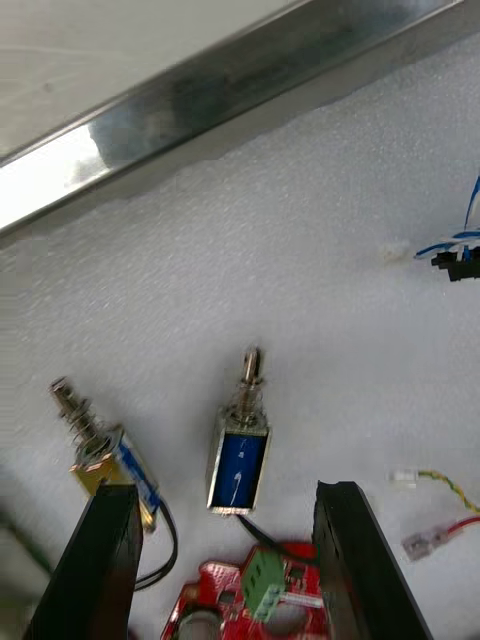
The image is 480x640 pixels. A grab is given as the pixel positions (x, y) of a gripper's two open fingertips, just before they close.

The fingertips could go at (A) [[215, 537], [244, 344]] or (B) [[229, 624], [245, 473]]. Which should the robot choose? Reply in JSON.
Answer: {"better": "A", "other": "finger_hits_object"}

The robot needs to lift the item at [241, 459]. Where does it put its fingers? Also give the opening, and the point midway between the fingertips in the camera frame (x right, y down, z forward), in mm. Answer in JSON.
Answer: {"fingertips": [[176, 444], [292, 457]], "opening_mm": 39, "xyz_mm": [2, 46, 128]}

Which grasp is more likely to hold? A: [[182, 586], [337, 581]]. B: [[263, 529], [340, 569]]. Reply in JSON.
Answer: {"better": "A", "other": "misses"}

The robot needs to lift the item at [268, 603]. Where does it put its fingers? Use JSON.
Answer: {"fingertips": [[229, 574], [293, 592]]}

